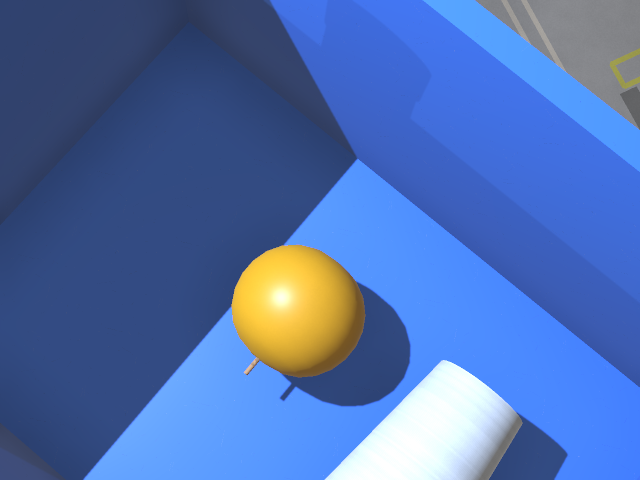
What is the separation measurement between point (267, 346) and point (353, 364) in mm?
74

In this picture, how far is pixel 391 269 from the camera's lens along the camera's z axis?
566mm

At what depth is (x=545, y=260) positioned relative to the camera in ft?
1.639

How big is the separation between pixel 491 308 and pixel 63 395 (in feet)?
0.779

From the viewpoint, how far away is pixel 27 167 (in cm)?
53.3

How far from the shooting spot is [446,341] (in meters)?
0.561

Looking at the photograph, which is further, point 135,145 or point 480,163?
point 135,145

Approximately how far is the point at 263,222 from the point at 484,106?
0.196m

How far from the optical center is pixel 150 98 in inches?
22.71

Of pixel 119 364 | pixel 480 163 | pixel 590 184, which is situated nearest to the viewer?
pixel 590 184

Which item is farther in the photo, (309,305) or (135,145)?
(135,145)

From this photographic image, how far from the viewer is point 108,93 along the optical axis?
558 mm

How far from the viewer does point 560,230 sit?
454 millimetres

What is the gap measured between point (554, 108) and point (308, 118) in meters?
0.236

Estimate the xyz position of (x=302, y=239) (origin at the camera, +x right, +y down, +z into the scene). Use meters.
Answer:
(-0.010, 0.000, 0.567)

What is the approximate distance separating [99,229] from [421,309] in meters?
0.183

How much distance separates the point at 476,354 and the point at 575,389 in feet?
0.189

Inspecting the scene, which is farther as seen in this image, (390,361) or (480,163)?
(390,361)

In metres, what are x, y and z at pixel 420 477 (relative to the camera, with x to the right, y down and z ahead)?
(0.047, 0.112, 0.479)

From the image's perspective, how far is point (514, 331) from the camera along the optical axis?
564 millimetres

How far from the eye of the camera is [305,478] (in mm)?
542

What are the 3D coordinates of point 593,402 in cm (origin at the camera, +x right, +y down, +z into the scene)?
(15.0, 8.9, 55.9)

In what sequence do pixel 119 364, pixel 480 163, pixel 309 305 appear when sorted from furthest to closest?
pixel 119 364 > pixel 309 305 > pixel 480 163
